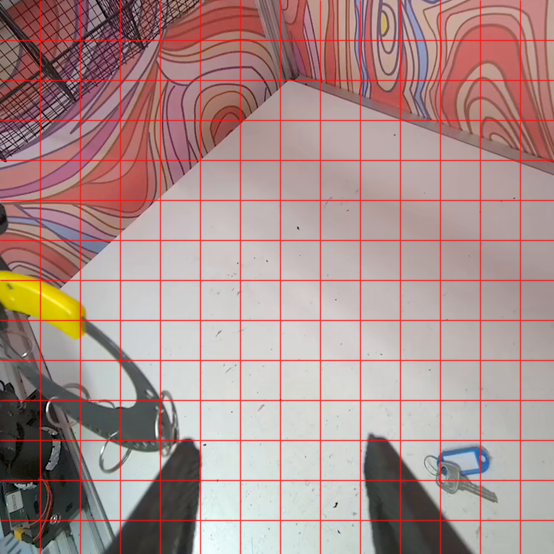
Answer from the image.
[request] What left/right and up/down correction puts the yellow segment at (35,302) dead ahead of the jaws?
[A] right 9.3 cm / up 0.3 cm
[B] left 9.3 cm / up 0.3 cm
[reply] B
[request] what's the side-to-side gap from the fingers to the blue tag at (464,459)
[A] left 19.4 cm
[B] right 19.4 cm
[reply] B
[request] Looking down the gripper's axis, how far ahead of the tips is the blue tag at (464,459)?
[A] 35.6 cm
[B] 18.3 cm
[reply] B
